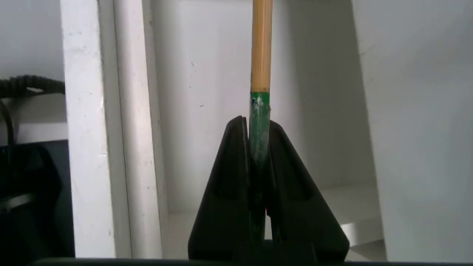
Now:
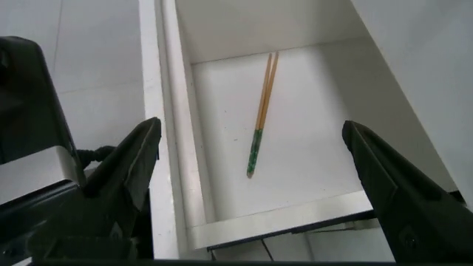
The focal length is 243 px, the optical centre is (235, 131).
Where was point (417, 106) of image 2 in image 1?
[376, 153]
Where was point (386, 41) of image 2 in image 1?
[369, 47]
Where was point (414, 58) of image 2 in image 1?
[398, 93]
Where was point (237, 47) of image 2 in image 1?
out of view
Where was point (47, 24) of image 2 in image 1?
out of view
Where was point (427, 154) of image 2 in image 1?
[359, 154]
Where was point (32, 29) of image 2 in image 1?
out of view
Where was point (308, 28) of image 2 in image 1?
out of view
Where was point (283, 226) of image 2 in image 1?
out of view
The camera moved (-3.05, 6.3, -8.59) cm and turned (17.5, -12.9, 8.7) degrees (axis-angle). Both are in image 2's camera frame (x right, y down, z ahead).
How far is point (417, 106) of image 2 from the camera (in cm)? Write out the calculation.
Same point in image 1: (376, 153)
Lens distortion: small
Corrected for the turn = (376, 153) rotated by (-17.5, 12.9, -8.7) degrees = (486, 211)
Shift in y = 211 − 106 = 105 px
Pixels from centre = 211 − 131 = 80 px
Depth = (focal length × move down − pixels from centre × move ahead) / shift = (243 × 6.3 − 80 × (-8.59)) / 105 = (1530.9 − (-687.2)) / 105 = 2218.1 / 105 = 21.1 cm
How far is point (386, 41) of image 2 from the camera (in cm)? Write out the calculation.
Same point in image 1: (369, 47)
Lens distortion: small
Corrected for the turn = (369, 47) rotated by (-17.5, 12.9, -8.7) degrees = (427, 93)
Shift in y = 93 − 41 = 52 px
Pixels from centre = 93 − 131 = -38 px
Depth = (focal length × move down − pixels from centre × move ahead) / shift = (243 × 6.3 − (-38) × (-8.59)) / 52 = (1530.9 − 326.42) / 52 = 1204.48 / 52 = 23.2 cm
